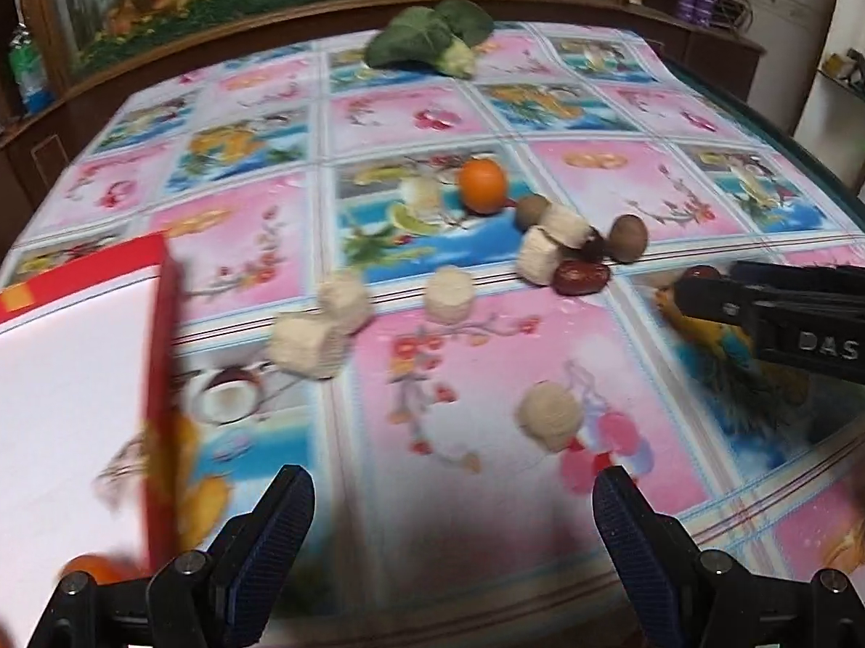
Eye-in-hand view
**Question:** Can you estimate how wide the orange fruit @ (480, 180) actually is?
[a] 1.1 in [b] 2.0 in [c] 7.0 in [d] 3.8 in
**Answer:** [a] 1.1 in

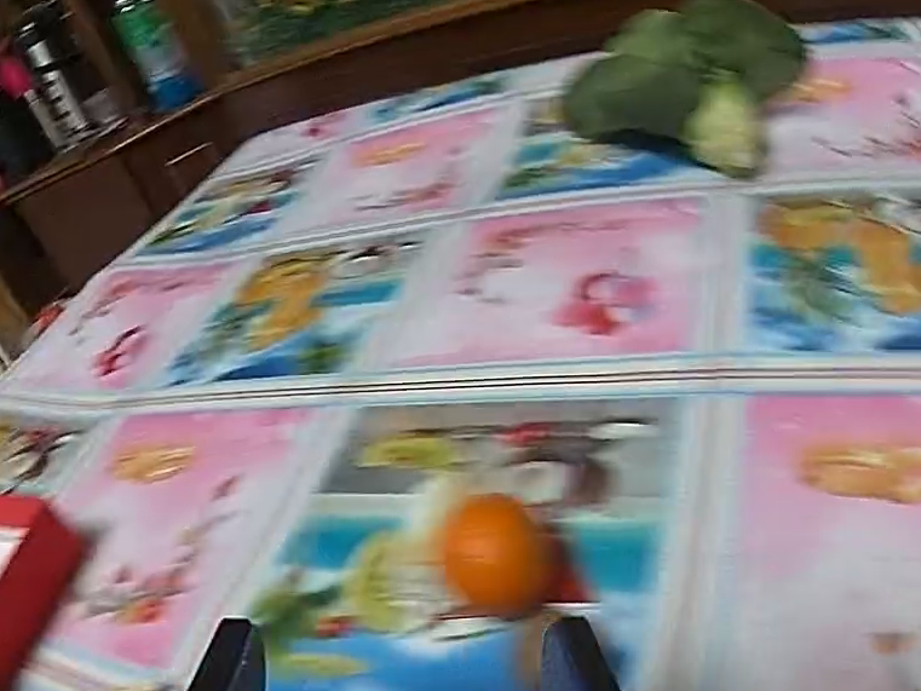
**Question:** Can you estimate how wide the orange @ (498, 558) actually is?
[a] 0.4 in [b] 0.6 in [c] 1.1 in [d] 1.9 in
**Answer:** [c] 1.1 in

